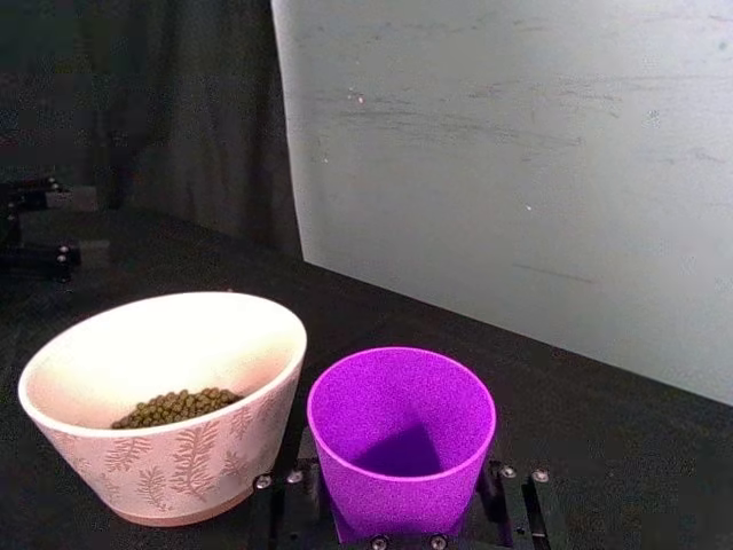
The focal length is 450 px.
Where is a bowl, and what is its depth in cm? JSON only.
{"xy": [181, 472], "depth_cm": 19.1}
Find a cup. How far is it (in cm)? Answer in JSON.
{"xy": [403, 418], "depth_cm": 16.2}
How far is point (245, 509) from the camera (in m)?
0.234
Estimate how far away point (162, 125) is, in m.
0.824
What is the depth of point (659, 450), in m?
0.282
